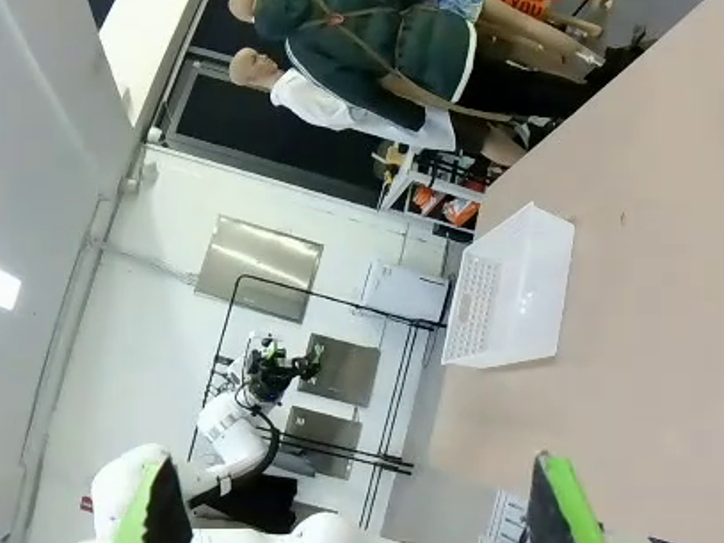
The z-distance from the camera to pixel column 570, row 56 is 2.52 m.
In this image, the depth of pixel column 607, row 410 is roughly 0.67 m.
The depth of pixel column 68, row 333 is 3.69 m.
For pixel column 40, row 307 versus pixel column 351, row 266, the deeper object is pixel column 351, row 266.
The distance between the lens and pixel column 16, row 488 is 3.24 m.
